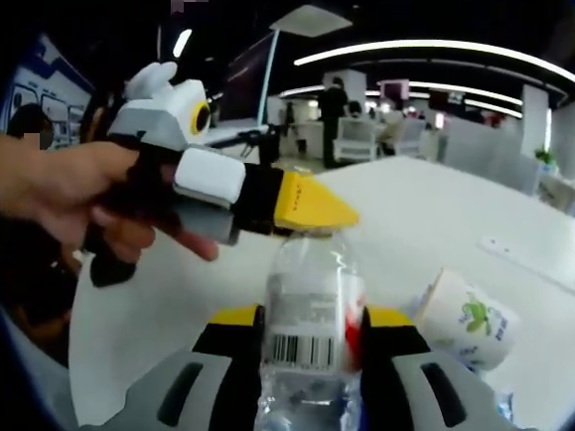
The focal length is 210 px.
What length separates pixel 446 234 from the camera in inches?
10.65

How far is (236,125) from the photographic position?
50.9 centimetres

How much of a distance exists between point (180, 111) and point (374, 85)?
222.32 inches

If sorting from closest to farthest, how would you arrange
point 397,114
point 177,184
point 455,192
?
1. point 177,184
2. point 455,192
3. point 397,114

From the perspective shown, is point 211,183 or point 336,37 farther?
point 336,37

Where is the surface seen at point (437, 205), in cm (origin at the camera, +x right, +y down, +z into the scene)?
(32.1, -2.2, 37.0)

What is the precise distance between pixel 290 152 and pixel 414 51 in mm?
3818

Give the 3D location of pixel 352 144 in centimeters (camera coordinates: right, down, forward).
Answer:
(74.5, -83.7, 228.9)

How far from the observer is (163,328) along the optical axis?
0.167 metres

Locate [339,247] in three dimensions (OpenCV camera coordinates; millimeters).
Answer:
(28, 17, 110)

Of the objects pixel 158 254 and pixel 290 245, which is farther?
pixel 158 254

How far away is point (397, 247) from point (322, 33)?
3.709m

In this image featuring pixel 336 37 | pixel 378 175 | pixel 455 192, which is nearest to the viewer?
pixel 455 192

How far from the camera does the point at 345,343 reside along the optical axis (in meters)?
0.076

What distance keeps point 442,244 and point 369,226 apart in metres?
0.122

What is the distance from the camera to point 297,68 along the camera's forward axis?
4.192 m

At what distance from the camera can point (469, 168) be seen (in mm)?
736

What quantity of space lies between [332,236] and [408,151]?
2.819m

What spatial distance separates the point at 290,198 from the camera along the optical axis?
0.101 meters

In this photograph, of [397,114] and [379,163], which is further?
[397,114]

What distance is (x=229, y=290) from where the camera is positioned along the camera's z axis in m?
0.219

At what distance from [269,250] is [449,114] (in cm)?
327.7

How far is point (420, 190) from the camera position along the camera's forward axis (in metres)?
0.451
